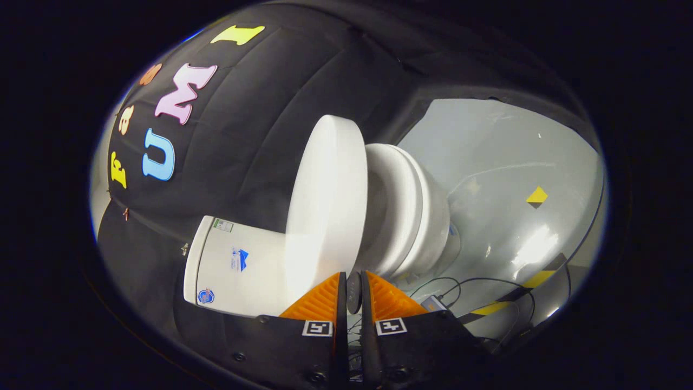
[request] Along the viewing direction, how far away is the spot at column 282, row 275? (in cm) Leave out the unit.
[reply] 45.6
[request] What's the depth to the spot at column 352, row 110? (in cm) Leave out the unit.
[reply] 83.5
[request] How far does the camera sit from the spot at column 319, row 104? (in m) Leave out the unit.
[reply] 0.741
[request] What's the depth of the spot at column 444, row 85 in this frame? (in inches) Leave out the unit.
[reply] 27.8
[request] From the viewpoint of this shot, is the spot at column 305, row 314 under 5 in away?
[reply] Yep.
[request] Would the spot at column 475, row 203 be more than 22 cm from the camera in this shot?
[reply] Yep.
